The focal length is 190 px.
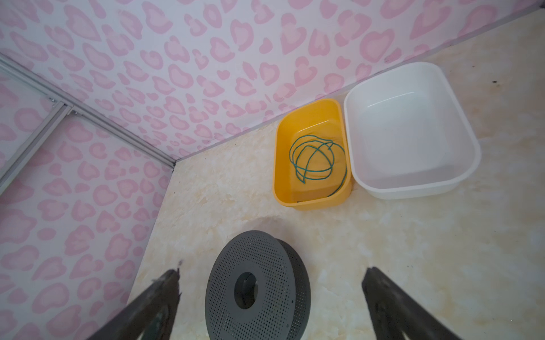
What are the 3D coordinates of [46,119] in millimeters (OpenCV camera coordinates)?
(-698, -150, 592)

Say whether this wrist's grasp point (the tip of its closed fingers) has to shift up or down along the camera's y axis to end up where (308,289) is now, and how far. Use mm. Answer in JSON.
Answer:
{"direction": "down", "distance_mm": 148}

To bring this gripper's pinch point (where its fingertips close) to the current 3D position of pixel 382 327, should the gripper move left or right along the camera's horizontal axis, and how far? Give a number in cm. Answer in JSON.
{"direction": "right", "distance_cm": 4.8}

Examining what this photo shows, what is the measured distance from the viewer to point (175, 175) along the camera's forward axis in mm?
830

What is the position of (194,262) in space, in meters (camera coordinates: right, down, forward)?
(-0.216, 0.242, 0.537)

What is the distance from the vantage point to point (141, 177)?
32.16 inches

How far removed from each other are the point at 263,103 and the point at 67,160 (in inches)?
26.54

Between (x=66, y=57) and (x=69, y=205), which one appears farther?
(x=69, y=205)

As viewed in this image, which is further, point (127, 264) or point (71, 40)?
point (127, 264)

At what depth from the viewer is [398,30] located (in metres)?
0.43

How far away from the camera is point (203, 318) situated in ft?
1.45

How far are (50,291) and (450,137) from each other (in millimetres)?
1042

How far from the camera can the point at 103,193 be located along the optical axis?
69.8 centimetres

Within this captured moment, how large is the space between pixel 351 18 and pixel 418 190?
1.206 feet

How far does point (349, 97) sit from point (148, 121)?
71.0 centimetres

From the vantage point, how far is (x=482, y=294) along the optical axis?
241 millimetres

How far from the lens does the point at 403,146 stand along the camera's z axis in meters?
0.37

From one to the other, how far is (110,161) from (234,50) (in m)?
0.63

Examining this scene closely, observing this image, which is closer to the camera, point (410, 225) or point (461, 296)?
point (461, 296)

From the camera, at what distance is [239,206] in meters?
0.54

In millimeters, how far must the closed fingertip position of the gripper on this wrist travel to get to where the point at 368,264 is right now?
294

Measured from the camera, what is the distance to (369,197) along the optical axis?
0.36 m

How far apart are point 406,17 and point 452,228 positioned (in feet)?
1.33

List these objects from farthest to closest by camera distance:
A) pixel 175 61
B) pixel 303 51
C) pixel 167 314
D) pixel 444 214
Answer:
pixel 175 61, pixel 303 51, pixel 444 214, pixel 167 314

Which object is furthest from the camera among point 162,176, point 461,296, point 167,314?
point 162,176

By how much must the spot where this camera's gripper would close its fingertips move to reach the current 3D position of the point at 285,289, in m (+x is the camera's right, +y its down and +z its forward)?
(0.024, 0.127, 0.212)

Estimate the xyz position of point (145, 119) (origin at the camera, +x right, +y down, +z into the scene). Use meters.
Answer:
(-0.472, -0.183, 0.718)
